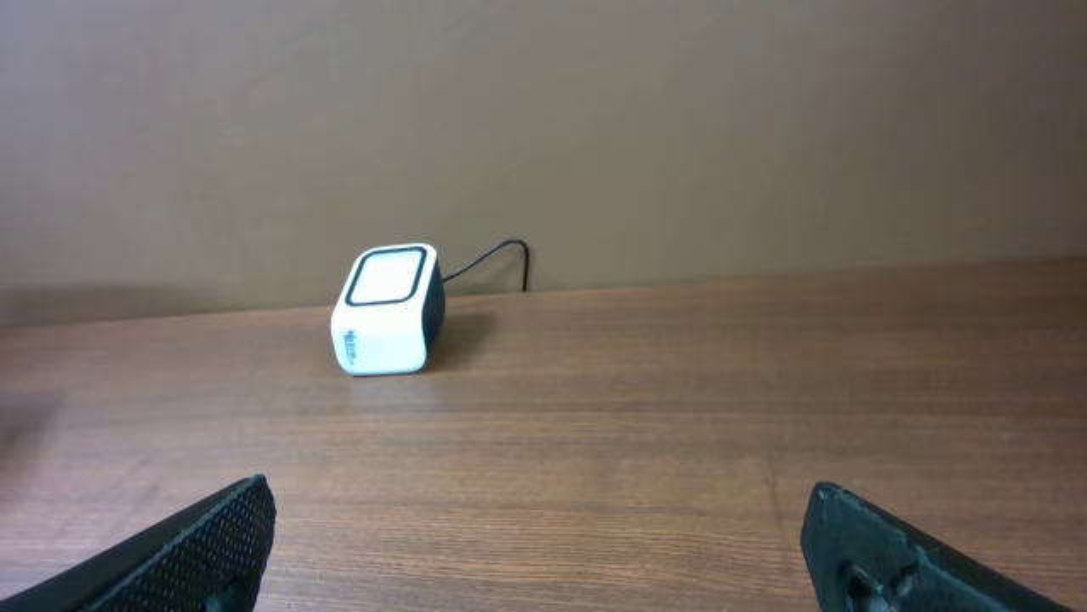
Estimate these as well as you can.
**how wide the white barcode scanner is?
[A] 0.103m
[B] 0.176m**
A

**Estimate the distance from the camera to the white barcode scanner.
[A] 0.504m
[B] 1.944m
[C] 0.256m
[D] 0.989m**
A

